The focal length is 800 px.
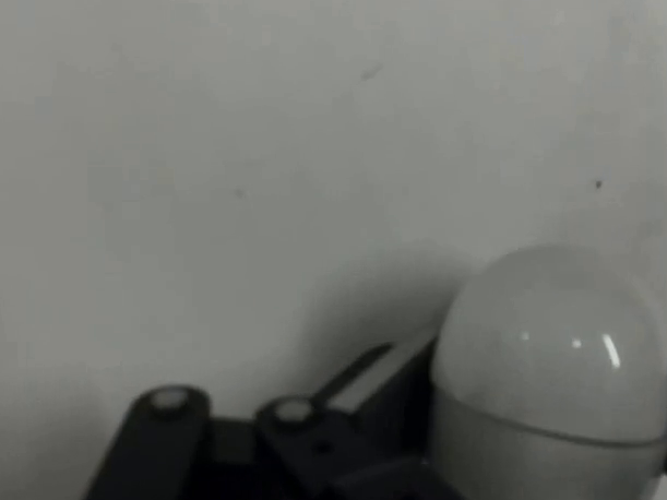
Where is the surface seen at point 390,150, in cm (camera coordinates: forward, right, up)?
(15.8, 1.1, 2.0)

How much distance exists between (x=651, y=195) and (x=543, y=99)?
0.101ft

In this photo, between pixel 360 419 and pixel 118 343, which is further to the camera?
pixel 118 343

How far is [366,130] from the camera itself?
0.517 feet

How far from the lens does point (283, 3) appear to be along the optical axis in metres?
0.15

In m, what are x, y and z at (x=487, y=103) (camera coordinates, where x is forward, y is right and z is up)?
(0.160, 0.031, 0.029)

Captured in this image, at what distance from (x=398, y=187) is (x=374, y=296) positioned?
0.073ft

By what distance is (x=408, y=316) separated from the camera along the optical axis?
0.526 feet

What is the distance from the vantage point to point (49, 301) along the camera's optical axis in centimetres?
15.4

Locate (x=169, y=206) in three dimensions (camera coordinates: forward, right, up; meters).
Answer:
(0.155, -0.031, 0.008)

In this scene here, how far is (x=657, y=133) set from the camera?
0.16 metres

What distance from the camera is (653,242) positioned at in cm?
16.5

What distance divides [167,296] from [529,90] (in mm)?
83

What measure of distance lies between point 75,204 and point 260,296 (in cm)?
3.9

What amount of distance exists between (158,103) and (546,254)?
0.08m

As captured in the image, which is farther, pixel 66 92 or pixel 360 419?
pixel 66 92

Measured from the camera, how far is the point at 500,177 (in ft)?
0.53

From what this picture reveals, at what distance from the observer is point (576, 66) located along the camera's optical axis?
161 mm

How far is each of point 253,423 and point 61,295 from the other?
0.05 metres

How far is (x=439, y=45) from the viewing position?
15.8cm

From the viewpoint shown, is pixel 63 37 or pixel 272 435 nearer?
pixel 272 435
